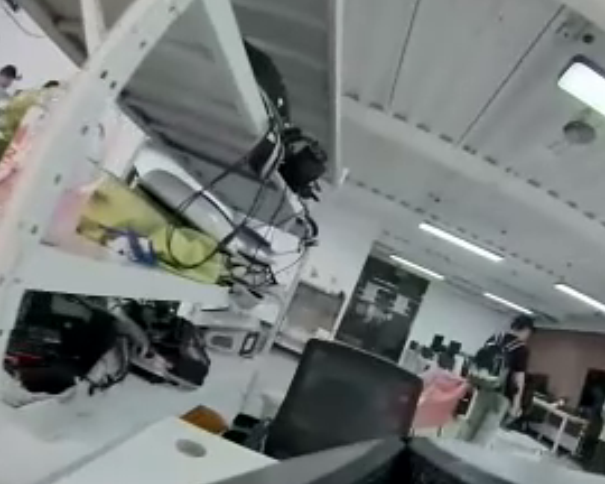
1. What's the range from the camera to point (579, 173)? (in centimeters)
~218 cm.
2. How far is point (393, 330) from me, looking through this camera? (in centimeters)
~437 cm.
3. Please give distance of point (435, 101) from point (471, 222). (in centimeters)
~216 cm.
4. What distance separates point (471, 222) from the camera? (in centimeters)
~406 cm.
